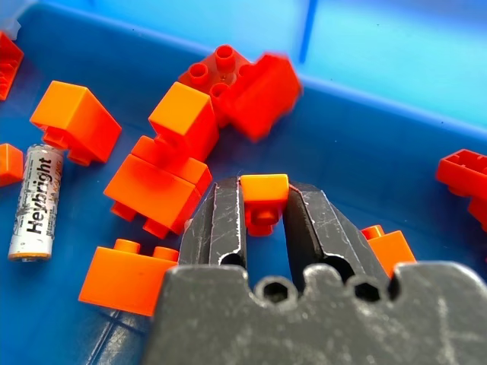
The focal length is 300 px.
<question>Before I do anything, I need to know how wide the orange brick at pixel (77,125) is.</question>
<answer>33 mm</answer>
